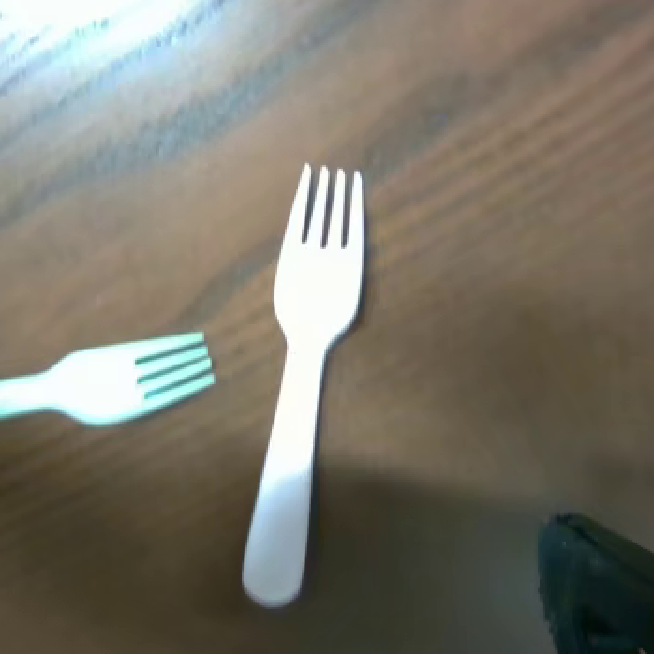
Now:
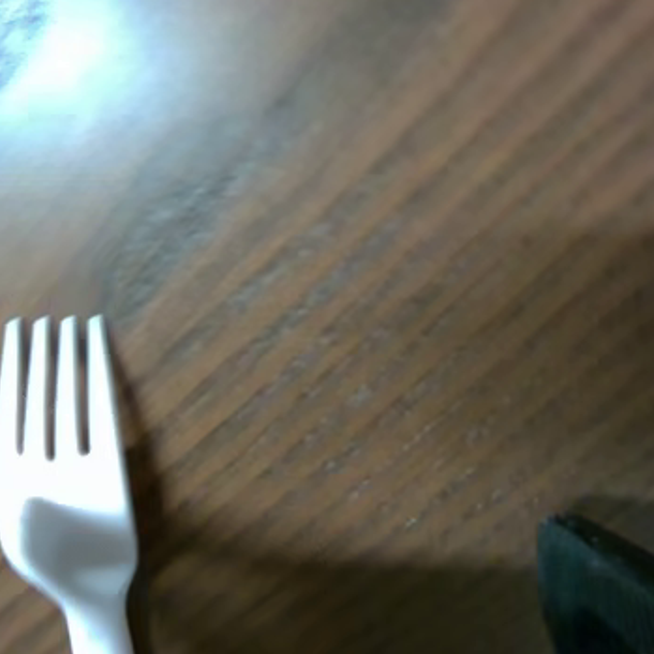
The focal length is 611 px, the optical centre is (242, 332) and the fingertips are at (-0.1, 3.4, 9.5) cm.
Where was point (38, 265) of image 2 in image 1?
[330, 138]
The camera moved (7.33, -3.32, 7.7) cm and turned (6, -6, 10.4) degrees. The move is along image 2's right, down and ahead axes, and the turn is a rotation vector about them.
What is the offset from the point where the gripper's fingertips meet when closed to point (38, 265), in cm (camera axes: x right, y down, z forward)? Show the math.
In image 1: (330, 138)
Lens distortion: small
Without the rotation = (330, 138) rotated by (-6, 6, -10.4) degrees = (362, 185)
Parallax in x = 362 - 38 = 324 px
Pixels from centre = 362 - 242 = 120 px
Depth = (focal length * move right - pixels from centre * move ahead) / parallax = (611 * 7.33 - 120 * 7.7) / 324 = (4478.63 - 924) / 324 = 3554.63 / 324 = 11.0 cm
Right of the camera = (x - centre x) * depth / focal length = (38 - 242) * 11.0 / 611 = -3.7 cm
Down from the camera = (y - centre y) * depth / focal length = (265 - 332) * 11.0 / 611 = -1.2 cm
From the fingertips = (right, down, depth) - fingertips = (-3.7, -1.2, 11.0) - (-0.1, 3.4, 9.5) = (-3.6, -4.6, 1.5) cm
Between the fingers? no
